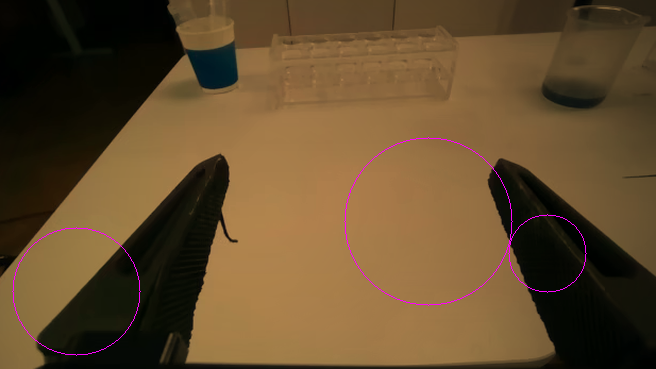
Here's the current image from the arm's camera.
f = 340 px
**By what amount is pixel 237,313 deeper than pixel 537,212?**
around 15.4 centimetres

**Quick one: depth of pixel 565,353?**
around 7.9 centimetres

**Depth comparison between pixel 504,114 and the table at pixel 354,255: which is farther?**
pixel 504,114

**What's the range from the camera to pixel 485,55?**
around 57.6 centimetres

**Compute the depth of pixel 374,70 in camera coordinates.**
around 45.7 centimetres

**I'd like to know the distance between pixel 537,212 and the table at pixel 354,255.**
around 19.6 centimetres

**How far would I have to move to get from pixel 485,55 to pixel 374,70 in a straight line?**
around 24.4 centimetres

